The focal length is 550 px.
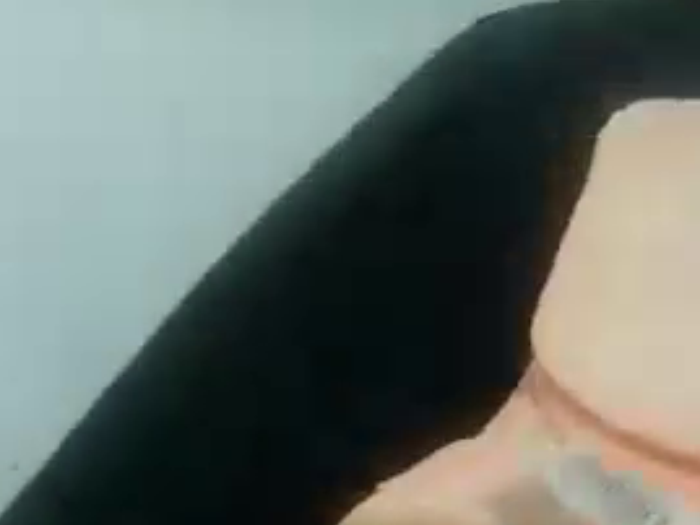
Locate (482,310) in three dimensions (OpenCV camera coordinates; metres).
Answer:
(0.055, 0.019, 0.225)

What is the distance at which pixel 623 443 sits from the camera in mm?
124

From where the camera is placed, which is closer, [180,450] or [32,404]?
[180,450]

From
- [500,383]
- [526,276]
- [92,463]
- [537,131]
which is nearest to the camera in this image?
[500,383]

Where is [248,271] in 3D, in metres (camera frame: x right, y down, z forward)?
(-0.064, 0.005, 0.346)

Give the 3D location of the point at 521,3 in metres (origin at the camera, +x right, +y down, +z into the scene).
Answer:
(0.205, -0.315, 0.588)

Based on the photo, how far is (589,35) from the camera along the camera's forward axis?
420 millimetres

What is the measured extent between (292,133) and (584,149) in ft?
0.700

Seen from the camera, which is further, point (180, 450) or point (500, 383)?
point (180, 450)

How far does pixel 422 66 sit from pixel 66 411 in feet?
1.358

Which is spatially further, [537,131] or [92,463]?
[537,131]

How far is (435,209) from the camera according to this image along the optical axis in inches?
11.82

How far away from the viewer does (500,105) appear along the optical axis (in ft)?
1.218

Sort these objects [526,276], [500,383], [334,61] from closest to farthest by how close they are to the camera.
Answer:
[500,383]
[526,276]
[334,61]

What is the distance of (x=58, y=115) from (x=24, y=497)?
0.770 ft

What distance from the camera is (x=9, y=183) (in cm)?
27.5

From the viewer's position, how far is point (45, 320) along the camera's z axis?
11.79 inches

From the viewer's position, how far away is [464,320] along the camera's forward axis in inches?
8.85

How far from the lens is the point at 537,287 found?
0.221 meters

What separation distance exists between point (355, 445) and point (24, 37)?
0.290 metres

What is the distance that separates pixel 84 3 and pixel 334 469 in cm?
30.2

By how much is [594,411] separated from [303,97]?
0.337 m

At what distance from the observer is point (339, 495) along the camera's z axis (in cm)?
18.4
